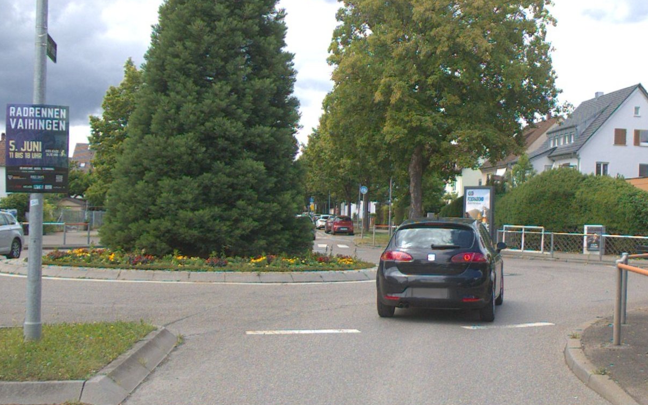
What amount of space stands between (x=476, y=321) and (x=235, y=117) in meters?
12.0

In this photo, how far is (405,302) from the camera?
12133mm

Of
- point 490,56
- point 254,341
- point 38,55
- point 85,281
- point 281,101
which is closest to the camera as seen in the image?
point 38,55

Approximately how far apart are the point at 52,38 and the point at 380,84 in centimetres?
3445

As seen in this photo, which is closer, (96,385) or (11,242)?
(96,385)

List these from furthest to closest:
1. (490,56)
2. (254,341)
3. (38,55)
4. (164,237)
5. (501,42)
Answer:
(501,42) → (490,56) → (164,237) → (254,341) → (38,55)

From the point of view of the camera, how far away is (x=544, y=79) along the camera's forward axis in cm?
4543

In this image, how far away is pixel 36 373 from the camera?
7.54m

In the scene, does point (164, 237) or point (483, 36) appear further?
point (483, 36)

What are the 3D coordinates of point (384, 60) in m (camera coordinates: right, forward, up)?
(3.11, 44.73, 6.95)

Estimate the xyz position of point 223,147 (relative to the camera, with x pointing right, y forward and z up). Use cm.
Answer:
(-256, 2255, 134)

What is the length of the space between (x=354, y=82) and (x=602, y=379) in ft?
122

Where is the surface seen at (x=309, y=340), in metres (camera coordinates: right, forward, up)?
(-0.17, 10.50, -1.58)

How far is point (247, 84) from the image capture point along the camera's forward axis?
2305 centimetres

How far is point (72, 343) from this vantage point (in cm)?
899

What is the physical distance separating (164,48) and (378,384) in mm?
16914

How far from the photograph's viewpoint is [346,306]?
14.1 meters

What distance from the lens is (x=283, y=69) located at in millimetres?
23558

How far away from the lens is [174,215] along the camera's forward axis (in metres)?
22.2

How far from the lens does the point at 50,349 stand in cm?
855

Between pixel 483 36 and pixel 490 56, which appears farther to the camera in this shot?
pixel 483 36

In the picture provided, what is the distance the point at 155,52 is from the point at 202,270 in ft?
22.1

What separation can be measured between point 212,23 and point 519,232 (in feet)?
61.3
